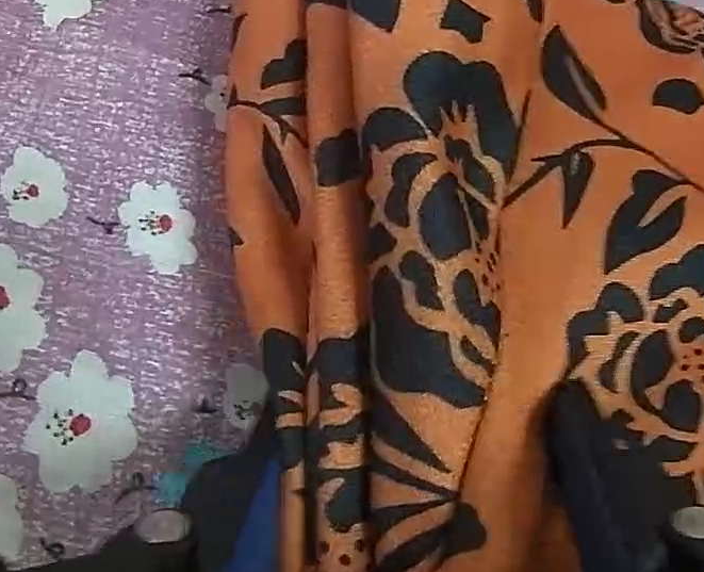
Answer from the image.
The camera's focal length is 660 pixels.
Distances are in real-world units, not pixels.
the spot at pixel column 591, row 392 distance from the spot at pixel column 474, row 309	2.9 centimeters
depth gap the spot at pixel column 175, row 46 vs the spot at pixel column 570, row 308	4.4 centimeters
lens-to-spot at pixel column 153, row 483 distance	11.9 centimeters
the spot at pixel column 474, row 309 camera depth	10.3 centimeters
lens-to-spot at pixel column 559, row 313 distance	11.5 centimeters
distance from camera to the spot at pixel column 72, row 518	11.0 centimeters
sensor-to-spot at pixel column 591, row 392 distance	11.0 centimeters
